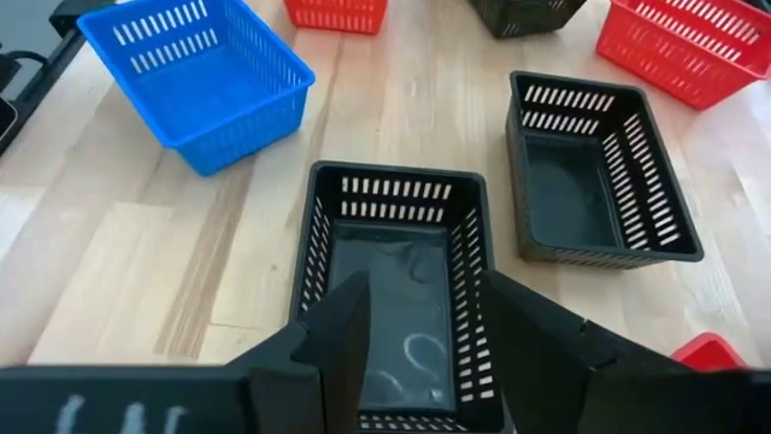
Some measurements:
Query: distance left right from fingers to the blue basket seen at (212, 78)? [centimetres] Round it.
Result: left: 16 cm
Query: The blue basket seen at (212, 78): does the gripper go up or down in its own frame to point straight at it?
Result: up
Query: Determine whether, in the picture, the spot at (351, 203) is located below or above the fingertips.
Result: above
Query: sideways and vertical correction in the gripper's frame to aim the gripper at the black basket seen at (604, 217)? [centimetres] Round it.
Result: right: 16 cm; down: 5 cm
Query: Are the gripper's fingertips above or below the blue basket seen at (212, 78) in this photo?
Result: below
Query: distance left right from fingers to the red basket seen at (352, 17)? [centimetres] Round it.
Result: left: 5 cm
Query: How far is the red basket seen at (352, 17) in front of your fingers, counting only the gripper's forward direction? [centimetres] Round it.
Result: roughly 32 cm
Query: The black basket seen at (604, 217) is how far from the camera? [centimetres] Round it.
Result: roughly 31 cm
